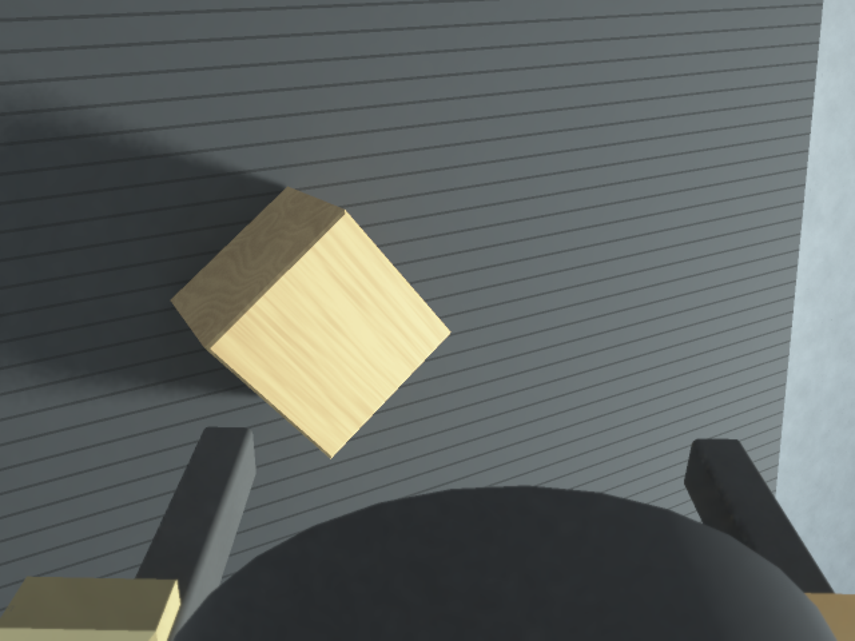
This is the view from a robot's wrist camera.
Input: would 200 mm of forward travel leave the gripper short of the cube at (310, 317)
(yes/no)
Output: no
Input: Distance from the jaw tips to the surface at (115, 231) along the approach axis? Use mm. No need to be exact.
Output: 130 mm
Input: Check whether the cube at (310, 317) lies right of the TCP. (yes/no)
Output: no
